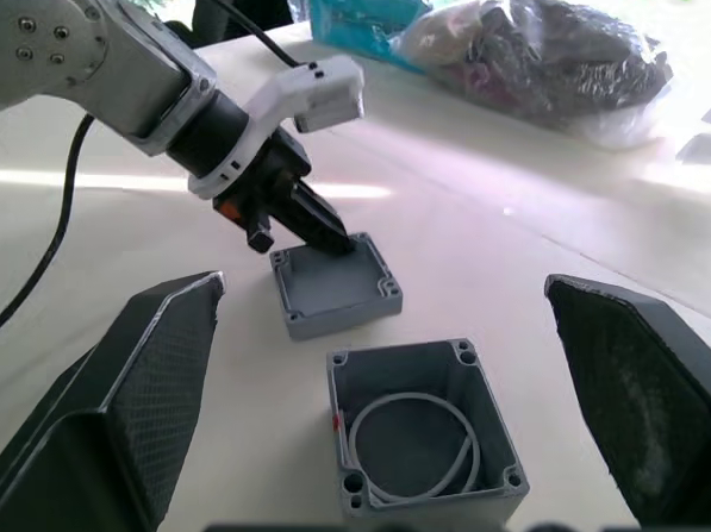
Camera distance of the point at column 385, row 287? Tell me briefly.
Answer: I'd say 283 mm.
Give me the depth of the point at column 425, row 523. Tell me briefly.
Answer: Depth: 169 mm.
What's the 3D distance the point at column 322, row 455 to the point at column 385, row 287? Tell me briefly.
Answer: That's roughly 106 mm.
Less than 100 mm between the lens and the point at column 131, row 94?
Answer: No.
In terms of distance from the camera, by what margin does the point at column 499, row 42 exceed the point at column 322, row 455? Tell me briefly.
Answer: Close to 257 mm.
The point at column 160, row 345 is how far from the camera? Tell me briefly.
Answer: 72 mm, roughly.
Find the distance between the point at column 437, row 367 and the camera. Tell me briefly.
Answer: 221 mm or so.
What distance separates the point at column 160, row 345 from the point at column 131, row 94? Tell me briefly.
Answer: Best guess: 193 mm.
